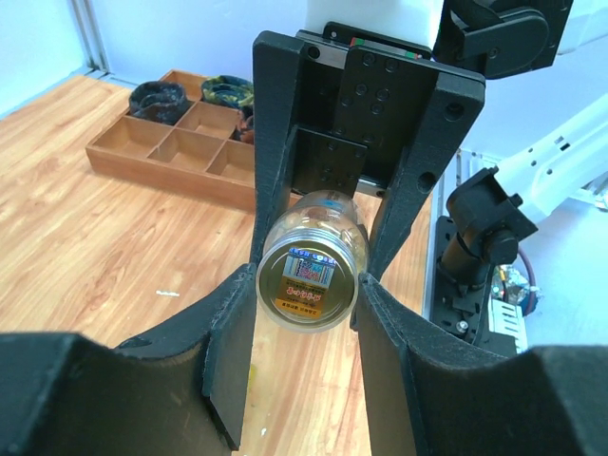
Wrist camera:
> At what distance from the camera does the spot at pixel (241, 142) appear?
0.56 m
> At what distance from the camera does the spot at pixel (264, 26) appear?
0.65 m
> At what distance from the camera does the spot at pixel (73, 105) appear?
0.65 m
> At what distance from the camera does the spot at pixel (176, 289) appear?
0.43 m
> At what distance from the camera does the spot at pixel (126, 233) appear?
0.48 m
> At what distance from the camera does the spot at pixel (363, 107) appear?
0.18 m
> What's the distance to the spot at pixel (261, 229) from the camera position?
0.18 m
